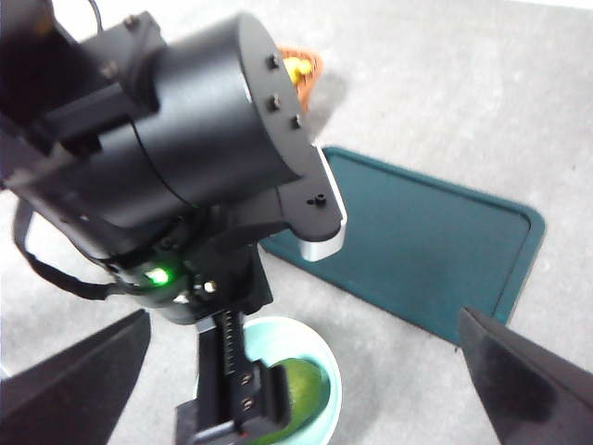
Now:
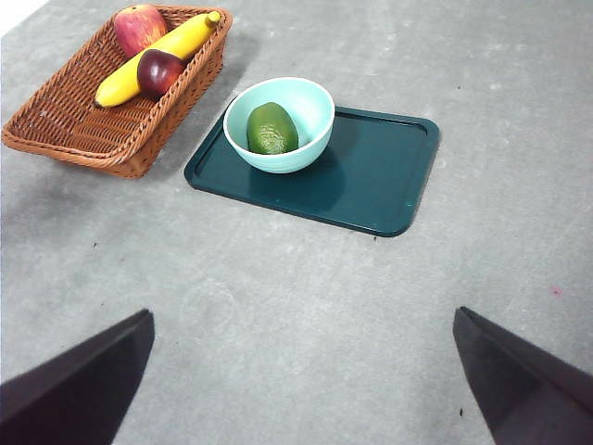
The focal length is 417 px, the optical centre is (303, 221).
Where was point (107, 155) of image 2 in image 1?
hidden
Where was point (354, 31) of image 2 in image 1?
[454, 80]
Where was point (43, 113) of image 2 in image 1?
hidden
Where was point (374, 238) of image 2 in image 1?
[455, 350]
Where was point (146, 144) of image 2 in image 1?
hidden
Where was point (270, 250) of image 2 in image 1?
[337, 342]
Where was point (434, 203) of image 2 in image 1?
[530, 317]
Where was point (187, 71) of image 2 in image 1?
hidden
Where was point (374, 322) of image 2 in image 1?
out of view
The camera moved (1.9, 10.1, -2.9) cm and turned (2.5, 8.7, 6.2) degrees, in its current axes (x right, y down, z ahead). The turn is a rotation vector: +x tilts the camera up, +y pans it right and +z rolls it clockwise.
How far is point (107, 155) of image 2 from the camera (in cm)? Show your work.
Match in image 1: hidden, so can't triangulate
Depth by eye ≈ 44.0 cm
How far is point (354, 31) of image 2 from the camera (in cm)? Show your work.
Match in image 1: (454, 80)
Lens distortion: small
Corrected for the turn = (454, 80) rotated by (-2.5, -8.7, -6.2) degrees = (370, 94)
Shift in y = 94 − 31 = 63 px
Pixels from centre = 94 − 221 = -127 px
Depth = (focal length × move down − pixels from centre × move ahead) ÷ shift = (417 × 10.1 − (-127) × (-2.9)) ÷ 63 = (4211.7 − 368.3) ÷ 63 = 3843.4 ÷ 63 = 61.0 cm
